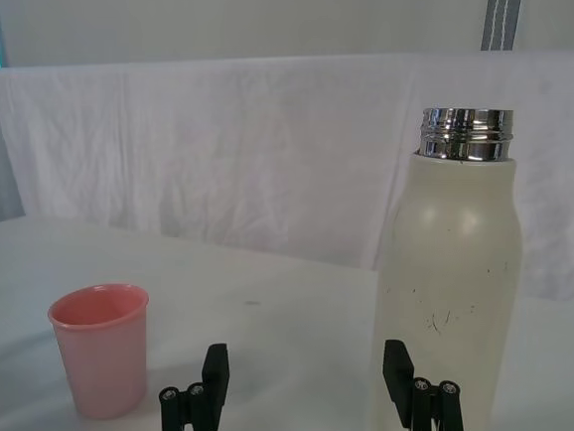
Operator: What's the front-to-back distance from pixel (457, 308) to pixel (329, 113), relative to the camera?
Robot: 424 millimetres
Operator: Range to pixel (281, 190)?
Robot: 671 millimetres
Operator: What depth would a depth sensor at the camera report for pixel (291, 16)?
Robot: 851 millimetres
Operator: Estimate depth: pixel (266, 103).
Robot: 647 millimetres
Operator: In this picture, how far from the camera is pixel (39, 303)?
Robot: 466 millimetres
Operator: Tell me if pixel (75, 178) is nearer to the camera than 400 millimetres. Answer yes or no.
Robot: no
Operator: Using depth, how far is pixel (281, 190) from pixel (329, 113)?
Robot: 150 millimetres
